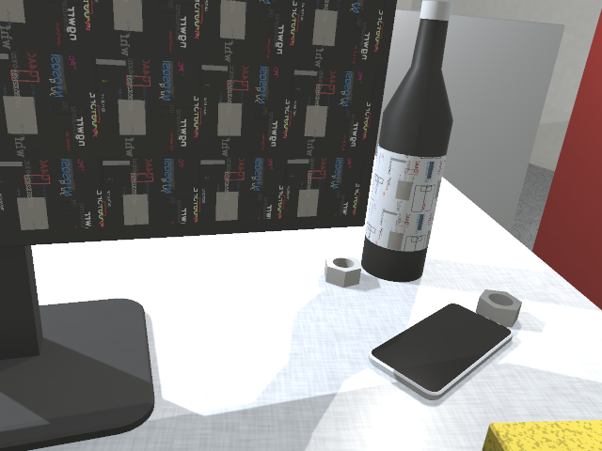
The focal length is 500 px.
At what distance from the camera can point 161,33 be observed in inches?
12.94

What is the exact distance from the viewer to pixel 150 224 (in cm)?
37.6

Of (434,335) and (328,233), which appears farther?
(328,233)

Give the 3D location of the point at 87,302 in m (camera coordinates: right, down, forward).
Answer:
(-0.201, 0.072, 0.474)

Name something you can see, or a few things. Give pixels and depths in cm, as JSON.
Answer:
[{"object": "nut", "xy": [499, 312], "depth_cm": 51.0}, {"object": "bottle", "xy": [410, 158], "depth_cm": 53.1}, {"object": "phone", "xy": [440, 349], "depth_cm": 45.4}]

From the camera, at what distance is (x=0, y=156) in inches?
12.81

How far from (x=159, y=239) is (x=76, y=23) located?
360 mm

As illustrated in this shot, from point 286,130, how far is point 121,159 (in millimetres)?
121

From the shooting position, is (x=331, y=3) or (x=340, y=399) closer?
(x=331, y=3)

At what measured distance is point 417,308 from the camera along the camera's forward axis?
1.753 ft

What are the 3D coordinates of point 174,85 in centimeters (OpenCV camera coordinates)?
(-8.6, -9.5, 34.4)

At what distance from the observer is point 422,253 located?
1.917 ft

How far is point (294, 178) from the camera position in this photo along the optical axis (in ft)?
1.32

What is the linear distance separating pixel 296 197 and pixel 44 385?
0.769 feet

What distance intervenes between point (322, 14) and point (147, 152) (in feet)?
0.52

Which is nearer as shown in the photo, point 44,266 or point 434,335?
point 434,335

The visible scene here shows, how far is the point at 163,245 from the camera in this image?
0.62 meters

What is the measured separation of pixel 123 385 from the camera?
375 millimetres
